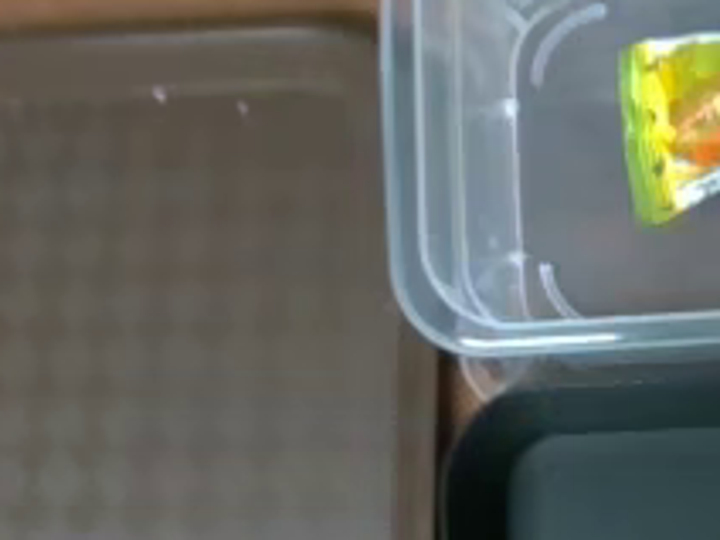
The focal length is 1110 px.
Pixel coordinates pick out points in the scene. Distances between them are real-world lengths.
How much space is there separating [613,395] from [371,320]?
8.0 cm

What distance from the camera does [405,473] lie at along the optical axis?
310mm

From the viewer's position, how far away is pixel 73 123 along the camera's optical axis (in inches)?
14.31

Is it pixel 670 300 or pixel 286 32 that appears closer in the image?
pixel 670 300

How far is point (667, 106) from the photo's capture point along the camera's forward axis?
28.9 cm

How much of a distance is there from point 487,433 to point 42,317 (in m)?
0.148

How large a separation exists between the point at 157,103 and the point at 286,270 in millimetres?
70

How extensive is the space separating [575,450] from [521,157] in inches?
3.32

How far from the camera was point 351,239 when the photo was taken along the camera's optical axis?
1.080 feet

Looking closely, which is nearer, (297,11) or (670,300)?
(670,300)

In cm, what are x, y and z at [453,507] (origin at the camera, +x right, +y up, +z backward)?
(2.4, -6.0, -28.0)

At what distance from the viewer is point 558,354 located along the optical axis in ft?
0.695

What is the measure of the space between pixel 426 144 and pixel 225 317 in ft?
0.418

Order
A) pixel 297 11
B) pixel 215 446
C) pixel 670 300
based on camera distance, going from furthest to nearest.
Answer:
pixel 297 11 > pixel 215 446 > pixel 670 300

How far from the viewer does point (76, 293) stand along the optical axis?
1.150 feet

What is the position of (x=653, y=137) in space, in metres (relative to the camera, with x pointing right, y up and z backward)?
(0.079, 0.036, -0.289)

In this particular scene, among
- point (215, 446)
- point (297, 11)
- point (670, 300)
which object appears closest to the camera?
point (670, 300)

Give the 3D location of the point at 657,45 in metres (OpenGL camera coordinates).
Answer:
(0.082, 0.062, -0.294)

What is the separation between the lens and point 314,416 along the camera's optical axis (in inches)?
12.63

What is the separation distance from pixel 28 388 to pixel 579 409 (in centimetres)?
16.7

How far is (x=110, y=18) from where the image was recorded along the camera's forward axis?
0.371 m

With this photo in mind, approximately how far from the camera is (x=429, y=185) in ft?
0.739

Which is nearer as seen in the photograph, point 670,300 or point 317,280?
point 670,300
